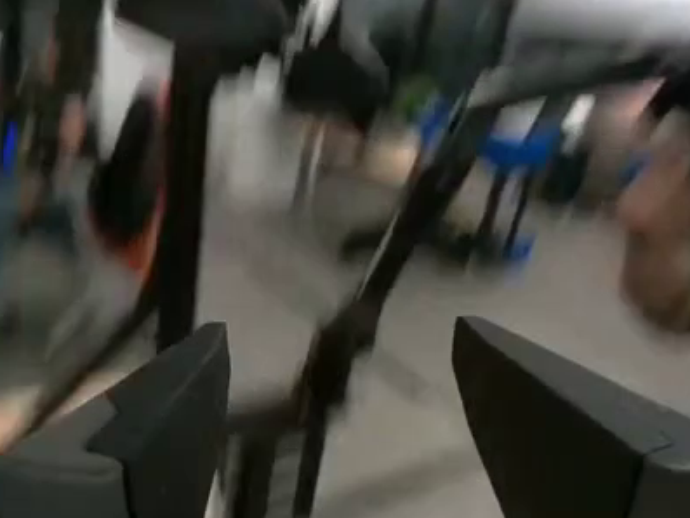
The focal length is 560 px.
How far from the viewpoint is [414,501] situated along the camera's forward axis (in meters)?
1.993

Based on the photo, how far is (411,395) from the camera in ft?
8.589

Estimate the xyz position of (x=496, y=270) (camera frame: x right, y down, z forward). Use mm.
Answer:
(1130, 82, 4407)

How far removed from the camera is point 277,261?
3.808 metres

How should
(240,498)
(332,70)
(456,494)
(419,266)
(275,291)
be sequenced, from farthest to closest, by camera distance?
(419,266) → (275,291) → (456,494) → (240,498) → (332,70)

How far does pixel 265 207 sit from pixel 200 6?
458.0 centimetres

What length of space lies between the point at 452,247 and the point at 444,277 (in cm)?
30.8

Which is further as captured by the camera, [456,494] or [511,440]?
[456,494]

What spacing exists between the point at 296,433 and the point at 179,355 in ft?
2.408

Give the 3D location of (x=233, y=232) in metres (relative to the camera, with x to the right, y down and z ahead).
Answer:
(-0.844, -0.204, 4.179)

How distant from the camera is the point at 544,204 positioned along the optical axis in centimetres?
530.1

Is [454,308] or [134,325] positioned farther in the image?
[454,308]

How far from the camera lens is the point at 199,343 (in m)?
0.091

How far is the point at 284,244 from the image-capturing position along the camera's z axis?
13.557ft

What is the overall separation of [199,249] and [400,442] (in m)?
1.898

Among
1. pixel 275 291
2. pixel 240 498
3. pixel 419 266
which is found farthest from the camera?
pixel 419 266

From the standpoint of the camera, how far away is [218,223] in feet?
14.088

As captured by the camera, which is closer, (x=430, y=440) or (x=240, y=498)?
(x=240, y=498)

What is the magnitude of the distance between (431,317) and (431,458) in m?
1.306

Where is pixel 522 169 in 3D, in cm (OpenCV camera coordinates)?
(121.6, -62.5, 403.3)

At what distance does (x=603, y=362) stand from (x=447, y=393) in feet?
3.572

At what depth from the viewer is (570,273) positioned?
14.995 ft

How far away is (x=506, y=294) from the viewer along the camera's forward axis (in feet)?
13.000
